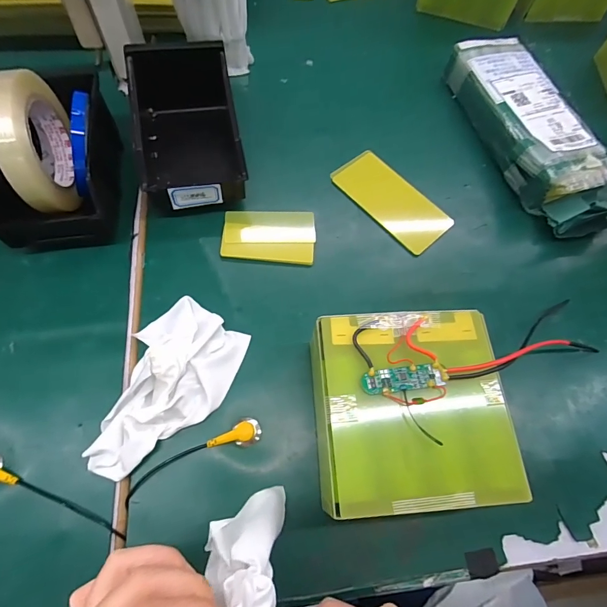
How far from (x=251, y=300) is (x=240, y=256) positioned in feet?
0.171

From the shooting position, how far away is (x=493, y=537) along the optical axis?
310 millimetres

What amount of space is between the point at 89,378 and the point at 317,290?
226mm

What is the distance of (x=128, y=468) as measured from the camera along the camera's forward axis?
29.8cm

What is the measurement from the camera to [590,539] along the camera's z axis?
12.38 inches

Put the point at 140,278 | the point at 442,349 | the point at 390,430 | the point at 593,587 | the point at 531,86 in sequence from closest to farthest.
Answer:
1. the point at 390,430
2. the point at 442,349
3. the point at 140,278
4. the point at 531,86
5. the point at 593,587

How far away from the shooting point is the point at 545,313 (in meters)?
0.384

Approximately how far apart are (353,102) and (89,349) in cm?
44.2

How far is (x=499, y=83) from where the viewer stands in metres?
0.463

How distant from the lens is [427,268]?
16.29 inches

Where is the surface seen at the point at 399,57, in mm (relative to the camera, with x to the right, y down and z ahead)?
(142, -363, 557)

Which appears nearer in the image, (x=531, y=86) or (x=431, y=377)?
(x=431, y=377)

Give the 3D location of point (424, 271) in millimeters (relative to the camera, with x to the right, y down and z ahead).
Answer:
(131, -35, 412)

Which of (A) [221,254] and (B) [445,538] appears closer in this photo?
(B) [445,538]

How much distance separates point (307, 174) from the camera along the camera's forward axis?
0.445 metres

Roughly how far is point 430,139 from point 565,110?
0.157 meters

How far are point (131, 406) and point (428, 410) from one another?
23.9cm

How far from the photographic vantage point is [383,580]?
294 millimetres

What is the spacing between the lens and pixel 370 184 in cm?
44.7

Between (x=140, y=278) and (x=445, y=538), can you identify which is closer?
(x=445, y=538)

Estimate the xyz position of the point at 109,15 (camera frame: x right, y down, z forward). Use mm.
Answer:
(-210, -311, 409)

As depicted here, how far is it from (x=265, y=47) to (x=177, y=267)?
35.7cm

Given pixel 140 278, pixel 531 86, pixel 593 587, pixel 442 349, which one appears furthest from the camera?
pixel 593 587
